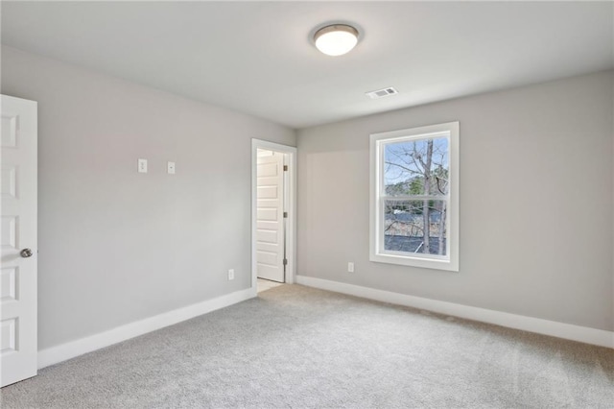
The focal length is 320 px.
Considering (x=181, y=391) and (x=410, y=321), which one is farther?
(x=410, y=321)

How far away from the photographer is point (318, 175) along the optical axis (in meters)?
4.66

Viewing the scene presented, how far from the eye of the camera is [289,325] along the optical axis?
10.6 feet

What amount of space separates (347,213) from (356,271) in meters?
0.78

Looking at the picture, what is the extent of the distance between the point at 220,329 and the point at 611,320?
346 cm

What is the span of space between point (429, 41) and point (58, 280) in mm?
3340

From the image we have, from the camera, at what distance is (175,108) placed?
3.34m

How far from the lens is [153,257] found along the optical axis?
3164 millimetres

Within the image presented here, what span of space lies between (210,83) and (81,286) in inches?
82.8

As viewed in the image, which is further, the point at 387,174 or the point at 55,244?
the point at 387,174

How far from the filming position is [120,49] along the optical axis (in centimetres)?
238

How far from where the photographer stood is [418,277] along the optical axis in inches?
149

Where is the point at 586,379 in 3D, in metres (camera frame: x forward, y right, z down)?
(2.26, 1.97, 1.23)

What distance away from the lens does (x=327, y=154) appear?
457 cm

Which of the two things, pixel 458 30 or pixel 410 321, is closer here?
pixel 458 30

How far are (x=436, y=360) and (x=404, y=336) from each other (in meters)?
0.47

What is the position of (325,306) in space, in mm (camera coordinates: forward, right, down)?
(3820, 223, 1217)

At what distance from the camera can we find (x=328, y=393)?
210 centimetres

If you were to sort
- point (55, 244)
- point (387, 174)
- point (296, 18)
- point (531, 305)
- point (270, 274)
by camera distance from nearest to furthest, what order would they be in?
1. point (296, 18)
2. point (55, 244)
3. point (531, 305)
4. point (387, 174)
5. point (270, 274)

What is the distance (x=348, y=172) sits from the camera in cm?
436

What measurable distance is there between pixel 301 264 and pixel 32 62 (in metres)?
3.73

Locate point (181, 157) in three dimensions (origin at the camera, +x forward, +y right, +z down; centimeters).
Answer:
(339, -132, -49)

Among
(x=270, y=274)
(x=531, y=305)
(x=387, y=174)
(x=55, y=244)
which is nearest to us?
(x=55, y=244)
